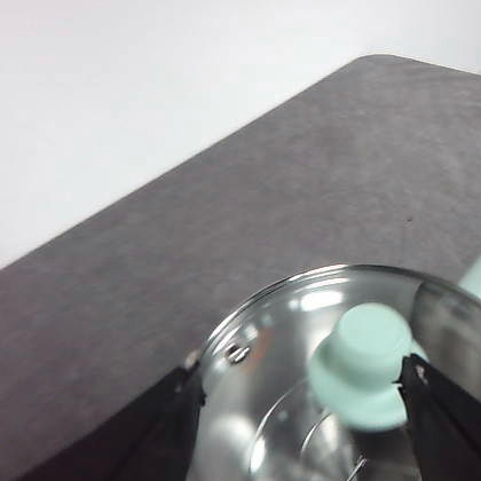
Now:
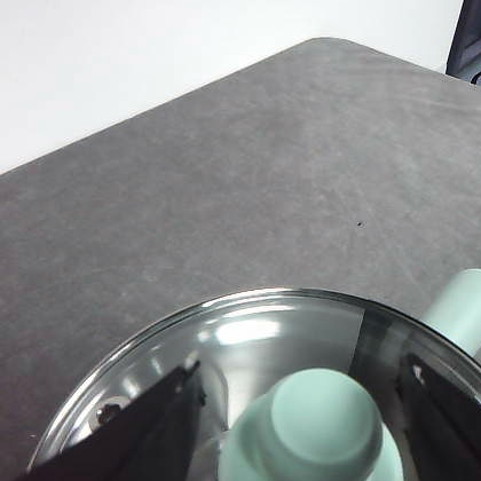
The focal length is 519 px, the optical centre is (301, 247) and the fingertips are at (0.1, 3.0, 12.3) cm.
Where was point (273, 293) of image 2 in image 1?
[338, 272]
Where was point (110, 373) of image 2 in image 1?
[237, 320]
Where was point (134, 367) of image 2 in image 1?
[252, 317]
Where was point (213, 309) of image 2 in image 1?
[299, 281]
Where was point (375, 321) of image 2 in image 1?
[416, 286]
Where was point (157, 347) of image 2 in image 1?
[266, 305]
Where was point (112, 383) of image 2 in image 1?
[240, 326]
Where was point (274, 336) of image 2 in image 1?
[342, 302]
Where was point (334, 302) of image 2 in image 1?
[385, 274]
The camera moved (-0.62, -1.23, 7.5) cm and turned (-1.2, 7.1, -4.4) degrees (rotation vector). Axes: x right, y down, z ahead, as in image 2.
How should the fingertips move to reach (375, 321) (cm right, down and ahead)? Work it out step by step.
Same point in image 1: (416, 286)
Lens distortion: small
Without the rotation = (416, 286) rotated by (1.2, -7.1, 4.4) degrees = (347, 281)
Shift in y = 281 - 321 = -40 px
Pixels from centre = 281 - 247 = 34 px
Depth = (focal length * move down - pixels from centre * move ahead) / shift = (519 * (-1.23) - 34 * 7.5) / (-40) = (-638.37 - 255) / (-40) = -893.37 / (-40) = 22.3 cm
Right of the camera = (x - centre x) * depth / focal length = (375 - 301) * 22.3 / 519 = 3.2 cm
Down from the camera = (y - centre y) * depth / focal length = (321 - 247) * 22.3 / 519 = 3.2 cm
From the fingertips = (right, down, depth) - fingertips = (3.2, 3.2, 22.3) - (0.1, 3.0, 12.3) = (3.1, 0.2, 10.0) cm
Between the fingers? no
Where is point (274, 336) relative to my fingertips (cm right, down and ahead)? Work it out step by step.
Same point in image 1: (342, 302)
Lens distortion: small
Without the rotation = (342, 302) rotated by (1.2, -7.1, 4.4) degrees = (274, 291)
Shift in y = 291 - 336 = -45 px
Pixels from centre = 291 - 247 = 44 px
Depth = (focal length * move down - pixels from centre * move ahead) / shift = (519 * (-1.23) - 44 * 7.5) / (-45) = (-638.37 - 330) / (-45) = -968.37 / (-45) = 21.5 cm
Right of the camera = (x - centre x) * depth / focal length = (274 - 301) * 21.5 / 519 = -1.1 cm
Down from the camera = (y - centre y) * depth / focal length = (336 - 247) * 21.5 / 519 = 3.7 cm
From the fingertips = (right, down, depth) - fingertips = (-1.1, 3.7, 21.5) - (0.1, 3.0, 12.3) = (-1.2, 0.7, 9.2) cm
Between the fingers? no
